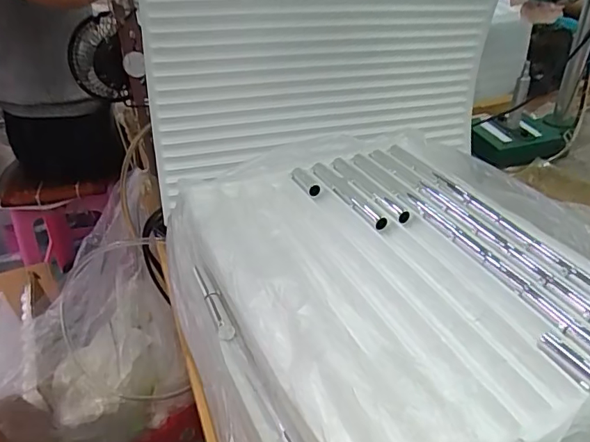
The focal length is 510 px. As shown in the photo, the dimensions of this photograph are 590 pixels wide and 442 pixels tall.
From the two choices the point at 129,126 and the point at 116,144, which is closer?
the point at 129,126

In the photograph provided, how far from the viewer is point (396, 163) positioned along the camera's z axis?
0.649 meters

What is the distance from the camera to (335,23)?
2.167 feet

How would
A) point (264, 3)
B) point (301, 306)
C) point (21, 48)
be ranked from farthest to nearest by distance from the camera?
1. point (21, 48)
2. point (264, 3)
3. point (301, 306)

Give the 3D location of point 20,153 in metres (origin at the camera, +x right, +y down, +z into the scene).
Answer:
(-0.732, -0.180, 1.373)

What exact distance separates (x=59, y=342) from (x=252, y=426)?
0.511 metres

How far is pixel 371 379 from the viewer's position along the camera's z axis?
34.1cm

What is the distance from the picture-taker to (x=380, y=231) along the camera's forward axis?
0.536 meters

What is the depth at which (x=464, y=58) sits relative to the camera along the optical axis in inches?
29.65

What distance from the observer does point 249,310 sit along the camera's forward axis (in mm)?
422

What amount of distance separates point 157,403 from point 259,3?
67.0cm

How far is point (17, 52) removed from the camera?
113.6 cm

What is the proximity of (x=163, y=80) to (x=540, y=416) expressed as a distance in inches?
21.03

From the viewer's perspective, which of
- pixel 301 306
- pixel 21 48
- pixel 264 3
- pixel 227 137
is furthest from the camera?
pixel 21 48

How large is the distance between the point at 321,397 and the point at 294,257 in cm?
16.2

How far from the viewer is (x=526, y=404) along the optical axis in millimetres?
350

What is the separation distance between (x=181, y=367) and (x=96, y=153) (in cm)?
64.0

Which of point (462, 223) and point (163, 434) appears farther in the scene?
point (163, 434)

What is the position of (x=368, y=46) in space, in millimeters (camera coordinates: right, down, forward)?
(103, -243, 711)

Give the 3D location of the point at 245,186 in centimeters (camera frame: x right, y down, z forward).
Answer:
(-6.0, -4.2, 61.9)

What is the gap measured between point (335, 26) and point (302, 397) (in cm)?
49.2

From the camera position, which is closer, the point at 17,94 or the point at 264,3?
the point at 264,3

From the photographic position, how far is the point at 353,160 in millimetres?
655
